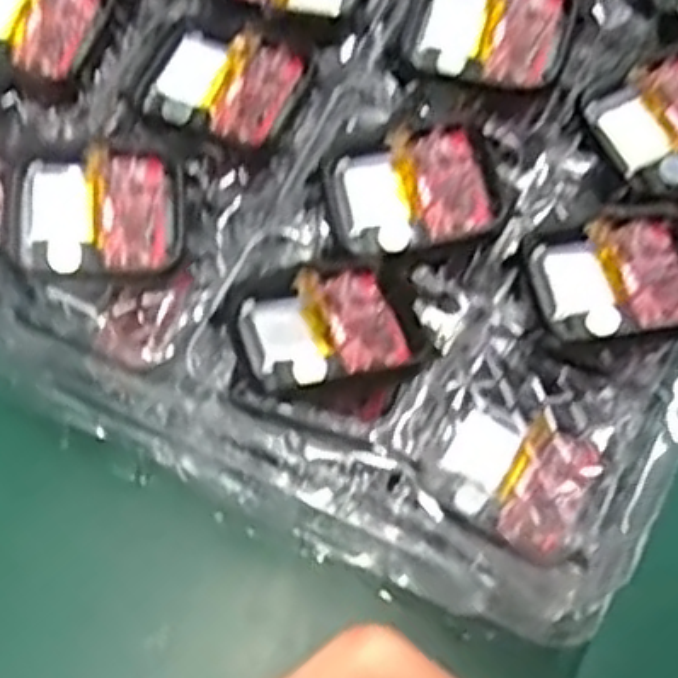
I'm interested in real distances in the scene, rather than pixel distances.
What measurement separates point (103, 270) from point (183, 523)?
7.9 centimetres

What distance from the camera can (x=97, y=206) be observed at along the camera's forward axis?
255mm

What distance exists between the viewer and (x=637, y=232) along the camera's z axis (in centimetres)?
27.0

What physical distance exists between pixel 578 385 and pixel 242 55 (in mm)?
121

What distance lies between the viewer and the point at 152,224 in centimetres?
25.6

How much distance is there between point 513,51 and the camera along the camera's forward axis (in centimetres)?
29.1

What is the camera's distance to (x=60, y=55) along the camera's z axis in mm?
284

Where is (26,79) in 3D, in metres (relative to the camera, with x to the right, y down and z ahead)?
(-0.083, -0.068, 0.282)

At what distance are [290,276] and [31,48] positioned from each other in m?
0.097

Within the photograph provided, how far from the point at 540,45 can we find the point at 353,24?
0.050 m

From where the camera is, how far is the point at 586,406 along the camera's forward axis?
258mm

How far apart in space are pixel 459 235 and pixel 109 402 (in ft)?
0.319

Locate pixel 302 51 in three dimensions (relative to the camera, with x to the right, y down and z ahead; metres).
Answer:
(-0.010, -0.074, 0.286)

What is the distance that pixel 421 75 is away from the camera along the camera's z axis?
11.47 inches

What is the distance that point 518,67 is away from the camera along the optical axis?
290mm

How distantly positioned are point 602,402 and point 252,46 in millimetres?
128

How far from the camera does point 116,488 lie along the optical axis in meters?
0.292

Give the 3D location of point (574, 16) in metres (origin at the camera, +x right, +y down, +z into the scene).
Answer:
(0.062, -0.084, 0.296)
